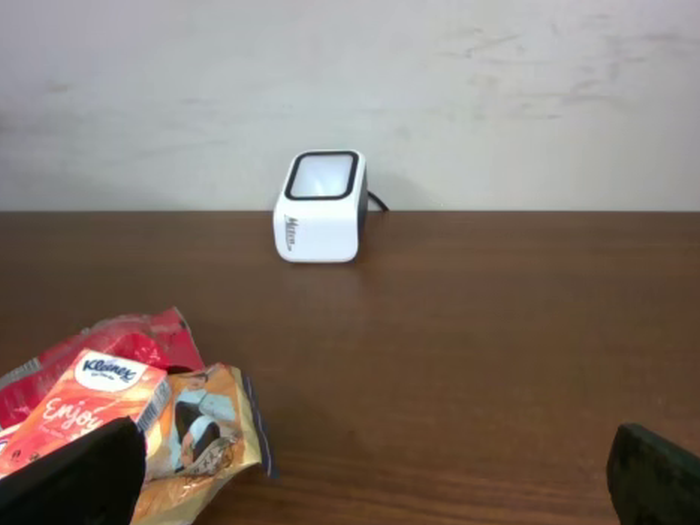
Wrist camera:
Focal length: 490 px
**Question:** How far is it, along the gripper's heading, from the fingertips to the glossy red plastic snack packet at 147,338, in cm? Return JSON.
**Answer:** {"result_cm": 21.2}

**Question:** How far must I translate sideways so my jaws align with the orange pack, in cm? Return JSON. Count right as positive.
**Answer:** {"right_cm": -14.2}

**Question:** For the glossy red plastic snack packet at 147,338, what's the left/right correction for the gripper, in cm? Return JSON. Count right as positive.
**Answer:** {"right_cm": -15.9}

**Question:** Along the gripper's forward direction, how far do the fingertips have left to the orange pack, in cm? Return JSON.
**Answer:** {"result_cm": 13.7}

